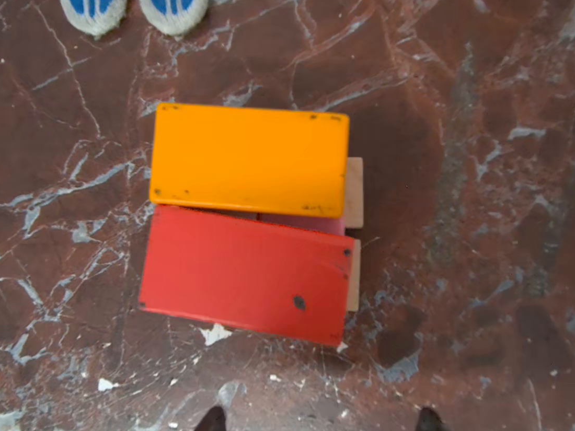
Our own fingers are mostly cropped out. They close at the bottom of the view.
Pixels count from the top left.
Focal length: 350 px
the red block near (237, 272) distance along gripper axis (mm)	24
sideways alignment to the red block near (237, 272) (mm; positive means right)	-22
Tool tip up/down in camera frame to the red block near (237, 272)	up
